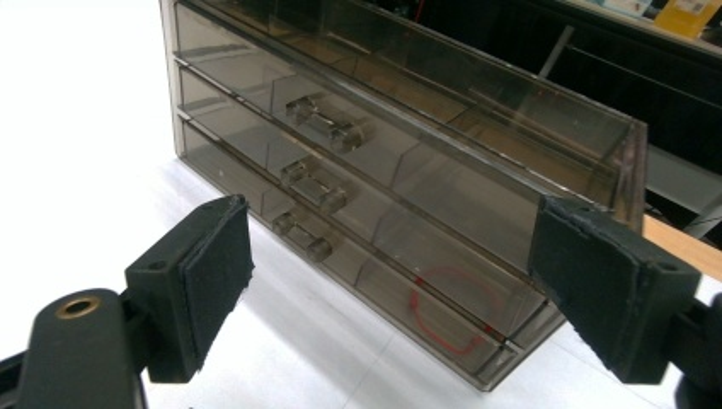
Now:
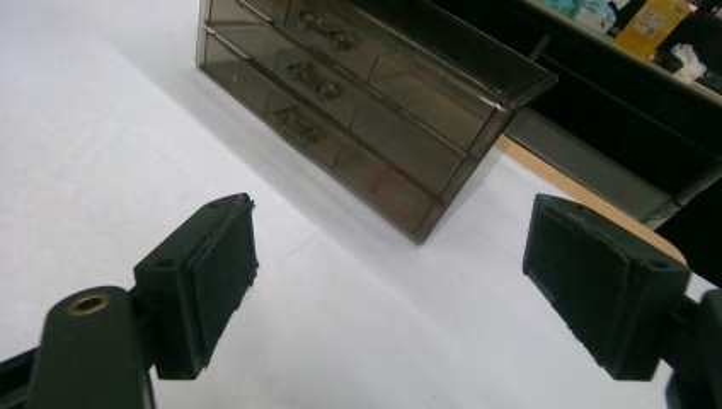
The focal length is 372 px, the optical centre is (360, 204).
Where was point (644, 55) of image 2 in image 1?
[692, 34]
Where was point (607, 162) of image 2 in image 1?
[652, 152]
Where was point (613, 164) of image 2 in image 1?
[660, 153]
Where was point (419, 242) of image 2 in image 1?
[486, 389]
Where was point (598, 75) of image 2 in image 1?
[632, 60]
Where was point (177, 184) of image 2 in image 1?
hidden
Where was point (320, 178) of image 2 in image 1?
[340, 299]
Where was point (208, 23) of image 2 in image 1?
[182, 107]
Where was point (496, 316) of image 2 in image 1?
out of view
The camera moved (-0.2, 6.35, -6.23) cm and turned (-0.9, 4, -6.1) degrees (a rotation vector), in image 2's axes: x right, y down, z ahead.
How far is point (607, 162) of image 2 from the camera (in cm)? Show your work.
Match in image 1: (652, 152)
Lens distortion: small
With the camera's turn undone = (652, 152) rotated by (0.9, -4, 6.1) degrees = (616, 177)
Parallax in y = 177 - 162 = 15 px
Pixels from centre = 177 - 204 = -27 px
Depth = (focal length * move down - pixels from centre * move ahead) / parallax = (372 * 6.35 - (-27) * (-6.23)) / 15 = (2362.2 - 168.21) / 15 = 2193.99 / 15 = 146.3 cm
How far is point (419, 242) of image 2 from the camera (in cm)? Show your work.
Match in image 1: (486, 389)
Lens distortion: small
With the camera's turn undone = (486, 389) rotated by (0.9, -4, 6.1) degrees = (438, 389)
Parallax in y = 389 - 242 = 147 px
Pixels from centre = 389 - 204 = 185 px
Depth = (focal length * move down - pixels from centre * move ahead) / parallax = (372 * 6.35 - 185 * (-6.23)) / 147 = (2362.2 - (-1152.55)) / 147 = 3514.75 / 147 = 23.9 cm
